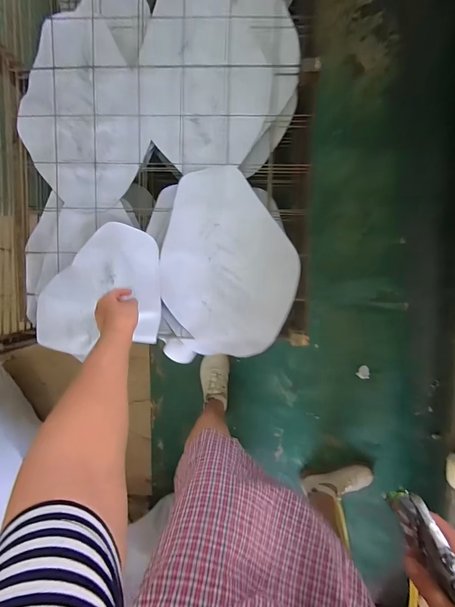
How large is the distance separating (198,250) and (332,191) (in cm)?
49.9

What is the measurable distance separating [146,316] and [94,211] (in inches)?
10.78

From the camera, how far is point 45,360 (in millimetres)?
1114

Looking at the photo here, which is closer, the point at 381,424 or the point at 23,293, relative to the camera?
the point at 23,293

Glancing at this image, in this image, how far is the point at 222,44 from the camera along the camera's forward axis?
67.1 cm

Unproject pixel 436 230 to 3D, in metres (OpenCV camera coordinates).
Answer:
(0.652, -0.226, 0.944)

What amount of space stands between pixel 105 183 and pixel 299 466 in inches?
40.74

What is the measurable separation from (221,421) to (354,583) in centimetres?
42.9

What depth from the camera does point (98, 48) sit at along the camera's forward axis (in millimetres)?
695

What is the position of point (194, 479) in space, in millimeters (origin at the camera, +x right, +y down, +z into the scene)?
(-57, 311, 529)

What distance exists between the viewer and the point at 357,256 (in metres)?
0.935

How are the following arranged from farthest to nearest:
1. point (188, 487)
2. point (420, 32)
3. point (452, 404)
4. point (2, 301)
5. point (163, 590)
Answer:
point (420, 32)
point (452, 404)
point (2, 301)
point (188, 487)
point (163, 590)

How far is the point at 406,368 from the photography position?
1.001 m

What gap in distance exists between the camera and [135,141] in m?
0.740

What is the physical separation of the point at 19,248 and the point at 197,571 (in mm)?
751

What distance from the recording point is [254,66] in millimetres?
672

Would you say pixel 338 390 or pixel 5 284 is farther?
pixel 338 390

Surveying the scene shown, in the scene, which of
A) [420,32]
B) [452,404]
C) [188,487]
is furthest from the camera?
[420,32]

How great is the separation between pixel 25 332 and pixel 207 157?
602mm

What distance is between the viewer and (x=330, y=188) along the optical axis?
36.63 inches

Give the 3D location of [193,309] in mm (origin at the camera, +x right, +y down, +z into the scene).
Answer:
(-79, 15, 708)

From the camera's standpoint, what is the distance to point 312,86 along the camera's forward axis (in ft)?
2.206
